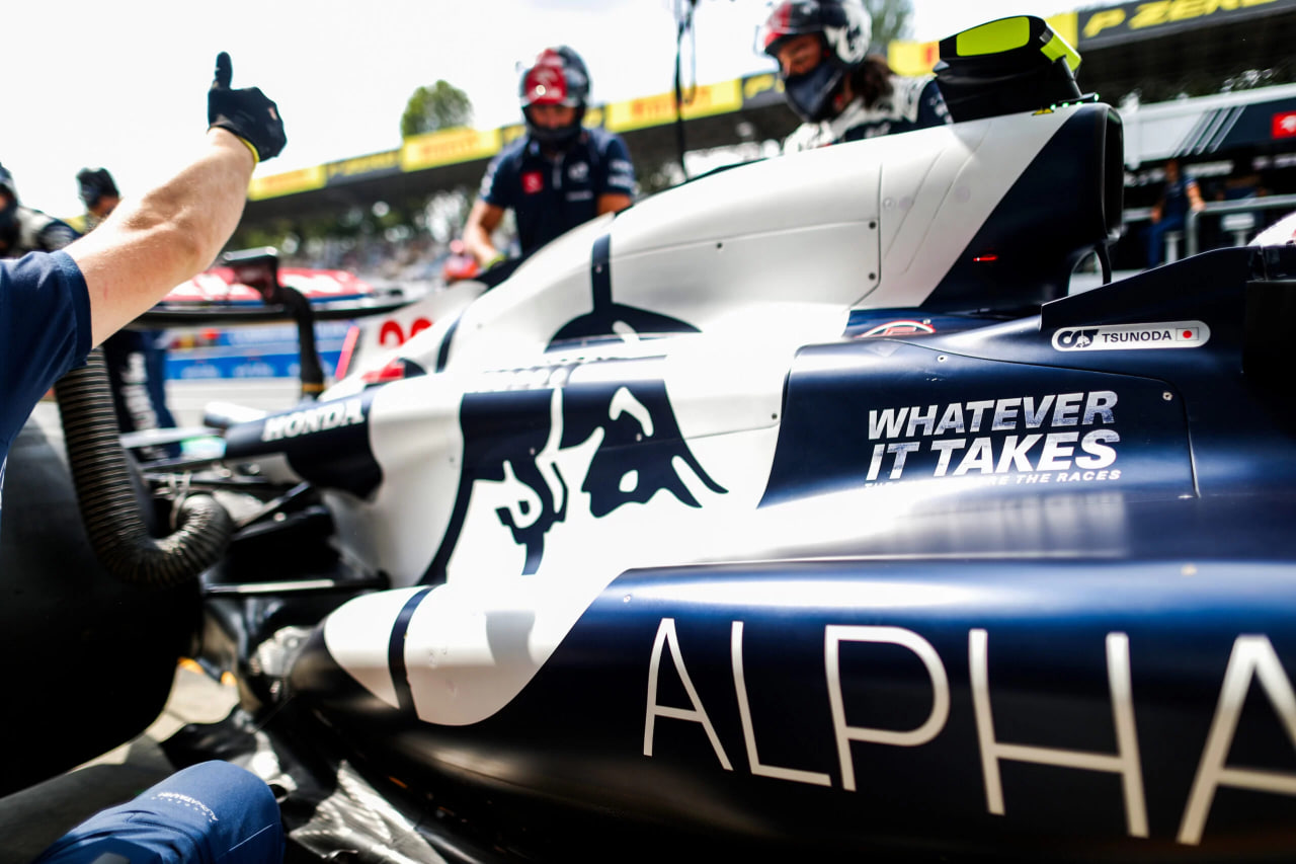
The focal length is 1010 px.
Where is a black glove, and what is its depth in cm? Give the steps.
Pixel: (245, 113)
Edge pixels: (217, 55), (278, 151)
Span in pixels = √((278 - 217)² + (151 - 55)²) = 114 px
Actual span ≈ 18.7 cm
Distance = focal length · actual span / span in pixels = 1010 · 18.7 / 114 = 165.7 cm
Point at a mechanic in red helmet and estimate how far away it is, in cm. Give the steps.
Pixel: (551, 165)
Edge pixels: (489, 266), (587, 72)
Span in pixels = √((587 - 489)² + (266 - 72)²) = 217 px
Actual span ≈ 72.1 cm
Distance = focal length · actual span / span in pixels = 1010 · 72.1 / 217 = 335.6 cm
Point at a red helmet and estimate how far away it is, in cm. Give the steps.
Pixel: (555, 90)
Edge pixels: (550, 143), (560, 46)
Span in pixels = √((560 - 550)² + (143 - 46)²) = 98 px
Actual span ≈ 30.8 cm
Distance = focal length · actual span / span in pixels = 1010 · 30.8 / 98 = 317.4 cm
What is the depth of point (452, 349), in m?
2.317
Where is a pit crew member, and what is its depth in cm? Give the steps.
Pixel: (129, 344)
Edge pixels: (87, 167), (157, 458)
Span in pixels = √((157 - 87)² + (458 - 167)²) = 299 px
Actual span ≈ 135.7 cm
Distance = focal length · actual span / span in pixels = 1010 · 135.7 / 299 = 458.4 cm
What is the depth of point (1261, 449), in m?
1.390
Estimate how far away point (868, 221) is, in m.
1.911
